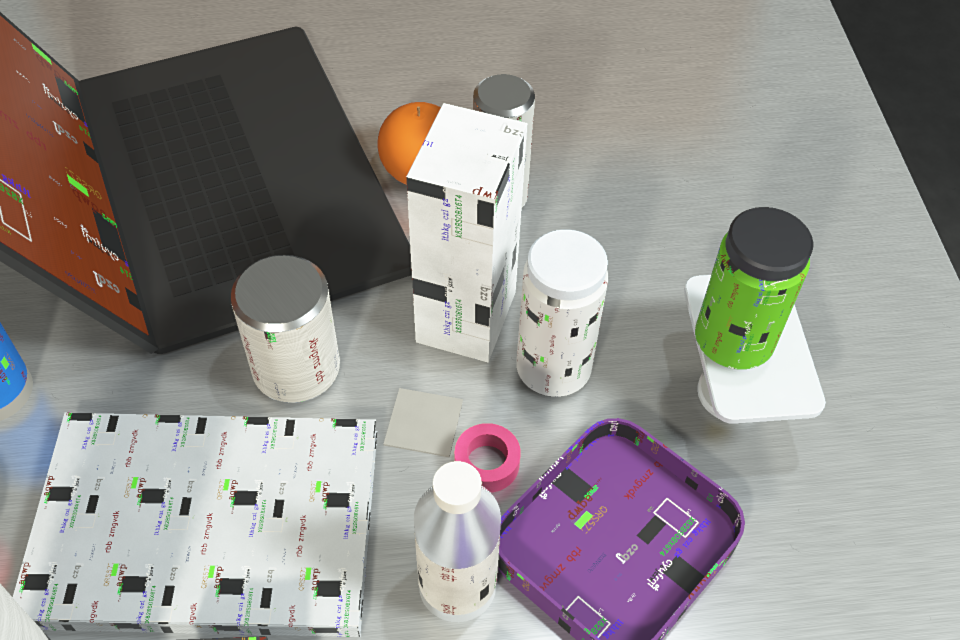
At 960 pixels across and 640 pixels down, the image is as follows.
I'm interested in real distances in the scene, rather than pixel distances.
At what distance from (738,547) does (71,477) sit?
0.514m

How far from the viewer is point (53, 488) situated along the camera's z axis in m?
0.821

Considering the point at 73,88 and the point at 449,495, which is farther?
the point at 73,88

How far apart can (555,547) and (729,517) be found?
0.138 meters

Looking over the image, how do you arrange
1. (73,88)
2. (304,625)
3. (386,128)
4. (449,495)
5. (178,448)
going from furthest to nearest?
(73,88), (386,128), (178,448), (304,625), (449,495)

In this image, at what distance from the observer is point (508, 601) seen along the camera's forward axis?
79.5 cm

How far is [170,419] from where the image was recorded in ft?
2.816

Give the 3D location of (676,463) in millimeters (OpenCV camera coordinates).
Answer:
(154, 112, 842)

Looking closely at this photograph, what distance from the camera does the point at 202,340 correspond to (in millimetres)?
923

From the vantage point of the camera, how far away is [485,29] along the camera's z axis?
3.846ft

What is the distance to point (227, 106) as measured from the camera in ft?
3.534

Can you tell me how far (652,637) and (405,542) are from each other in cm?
19.6

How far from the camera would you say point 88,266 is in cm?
87.2

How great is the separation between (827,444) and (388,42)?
620mm

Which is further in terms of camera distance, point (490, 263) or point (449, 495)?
point (490, 263)

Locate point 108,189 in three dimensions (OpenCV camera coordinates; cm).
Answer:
(-34.7, -12.2, 100.6)

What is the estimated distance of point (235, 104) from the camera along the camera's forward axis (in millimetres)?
1080
